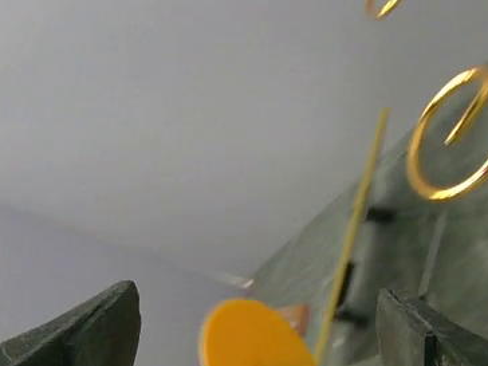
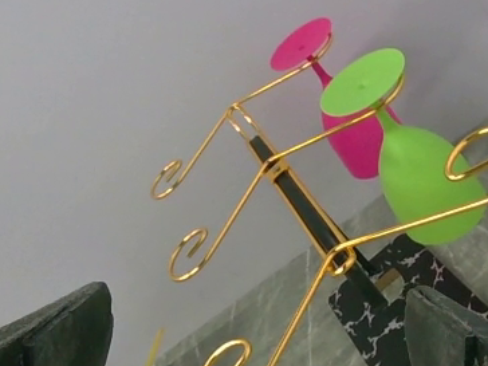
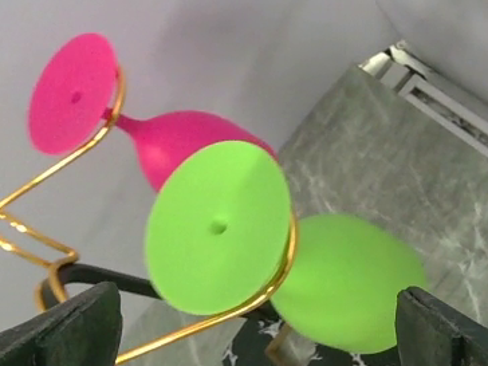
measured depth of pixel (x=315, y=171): 22.0 in.
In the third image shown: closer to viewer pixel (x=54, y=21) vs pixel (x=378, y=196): Pixel (x=54, y=21).
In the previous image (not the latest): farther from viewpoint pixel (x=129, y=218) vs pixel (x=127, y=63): Pixel (x=129, y=218).
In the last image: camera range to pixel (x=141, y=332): 24.8 in.
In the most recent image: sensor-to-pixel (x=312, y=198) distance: 21.6 in.
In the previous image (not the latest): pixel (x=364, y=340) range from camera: 23.4 in.
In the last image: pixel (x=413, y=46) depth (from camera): 21.5 in.
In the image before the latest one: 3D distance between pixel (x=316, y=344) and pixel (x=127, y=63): 16.4 in.
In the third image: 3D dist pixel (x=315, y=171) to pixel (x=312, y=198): 1.2 in.
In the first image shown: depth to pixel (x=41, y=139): 33.8 in.
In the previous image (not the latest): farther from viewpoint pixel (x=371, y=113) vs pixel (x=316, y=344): Pixel (x=316, y=344).
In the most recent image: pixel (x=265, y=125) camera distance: 22.2 in.
